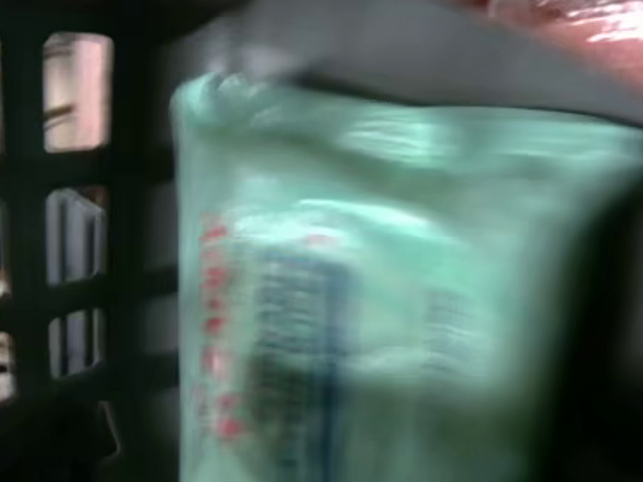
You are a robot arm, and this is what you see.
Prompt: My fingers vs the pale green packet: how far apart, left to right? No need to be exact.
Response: right: 11 mm

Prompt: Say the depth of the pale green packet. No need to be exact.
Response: roughly 79 mm

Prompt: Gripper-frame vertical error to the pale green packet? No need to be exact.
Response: up: 37 mm

